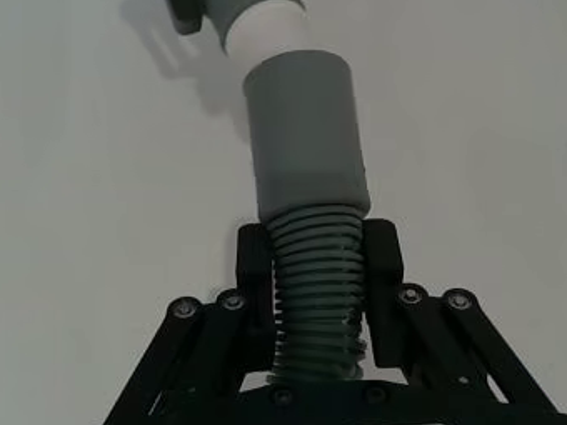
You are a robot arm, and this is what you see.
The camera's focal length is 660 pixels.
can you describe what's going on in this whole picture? a black two-fingered gripper is holding a dark grey ribbed hose over a plain pale surface. the hose ends in a smooth grey cuff, with a white piece and another grey part beyond it. the photo is fairly dim.
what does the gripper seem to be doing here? gripping a ribbed hose
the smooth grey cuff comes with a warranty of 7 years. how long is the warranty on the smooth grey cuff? 7 years
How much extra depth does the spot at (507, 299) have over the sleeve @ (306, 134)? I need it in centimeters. 11.0
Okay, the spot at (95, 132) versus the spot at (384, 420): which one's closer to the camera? spot at (384, 420)
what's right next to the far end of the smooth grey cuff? a white round piece
